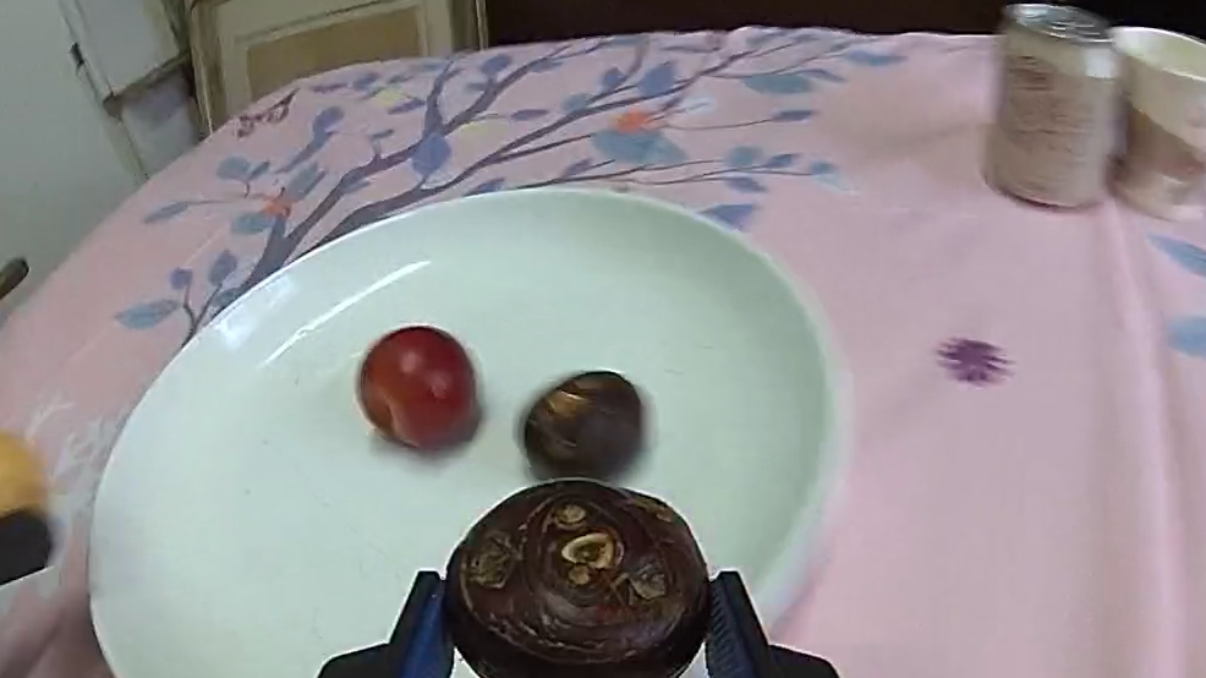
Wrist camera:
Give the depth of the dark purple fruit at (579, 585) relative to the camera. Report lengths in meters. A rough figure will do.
0.11 m
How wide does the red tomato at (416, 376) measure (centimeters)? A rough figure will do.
4 cm
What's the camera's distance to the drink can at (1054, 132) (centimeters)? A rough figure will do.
28 cm
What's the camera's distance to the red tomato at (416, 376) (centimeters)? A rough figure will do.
24 cm
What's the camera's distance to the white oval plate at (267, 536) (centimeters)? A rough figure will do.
24 cm
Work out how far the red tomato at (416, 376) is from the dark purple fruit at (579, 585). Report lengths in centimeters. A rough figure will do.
14 cm
